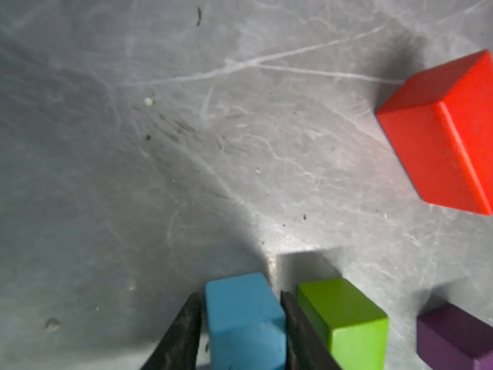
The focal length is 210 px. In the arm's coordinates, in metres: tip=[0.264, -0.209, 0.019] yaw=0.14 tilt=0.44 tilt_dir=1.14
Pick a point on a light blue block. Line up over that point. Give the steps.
Light blue block: at (244, 310)
Where the gripper would land: (247, 302)
Gap right in the image ≈ -0.005 m
Gap up in the image ≈ 0.009 m (as if seen from straight overhead; perspective puts the point's pixel below the landing spot)
Image right, in the arm's axes = (cos(yaw), sin(yaw)) = (cos(0.14), sin(0.14)) = (0.990, 0.140)
Image up, in the arm's axes = (-sin(yaw), cos(yaw)) = (-0.140, 0.990)
Move = gap right · image right + gap up · image up = -0.005 · (0.990, 0.140) + 0.009 · (-0.140, 0.990) = (-0.006, 0.008) m
New position = tip + move = (0.264, -0.209) + (-0.006, 0.008) = (0.258, -0.201) m
Distance to move = √((-0.006)² + 0.008²) = 0.010 m
Lined up already (within 0.02 m)? 0.010 < 0.02, so yes
